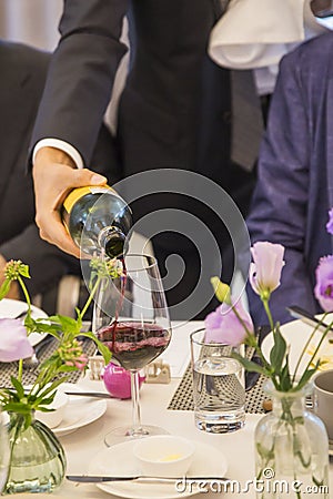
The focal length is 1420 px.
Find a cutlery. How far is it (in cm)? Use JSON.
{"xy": [138, 478], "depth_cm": 164.3}
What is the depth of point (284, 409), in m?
1.479
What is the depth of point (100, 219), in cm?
184.5
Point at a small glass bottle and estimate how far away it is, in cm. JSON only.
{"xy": [291, 449], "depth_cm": 148.5}
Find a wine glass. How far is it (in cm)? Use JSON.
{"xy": [132, 327], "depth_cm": 173.3}
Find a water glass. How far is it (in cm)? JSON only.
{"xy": [217, 386], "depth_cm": 182.4}
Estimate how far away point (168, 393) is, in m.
1.954
